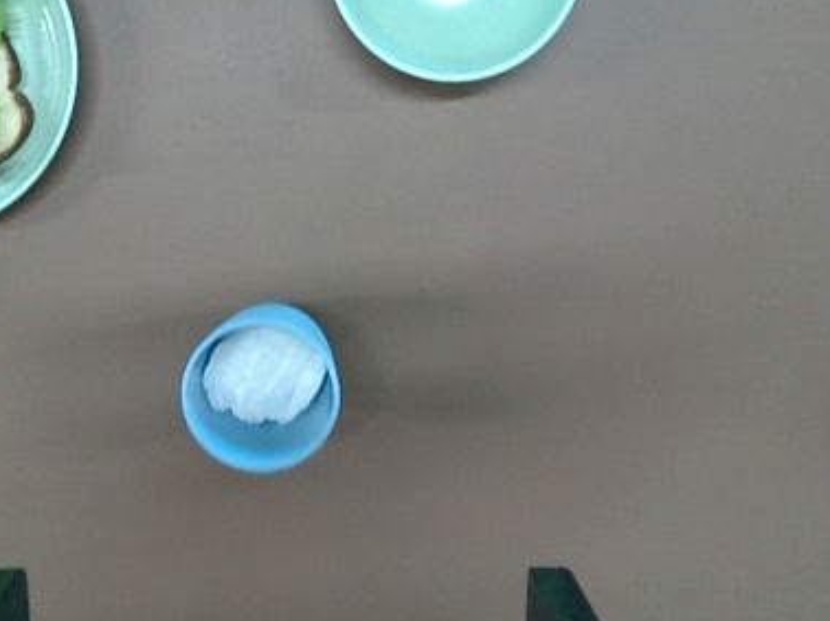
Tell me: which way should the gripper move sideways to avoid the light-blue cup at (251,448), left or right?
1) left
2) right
2)
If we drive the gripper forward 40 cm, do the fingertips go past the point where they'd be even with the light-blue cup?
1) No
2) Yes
2)
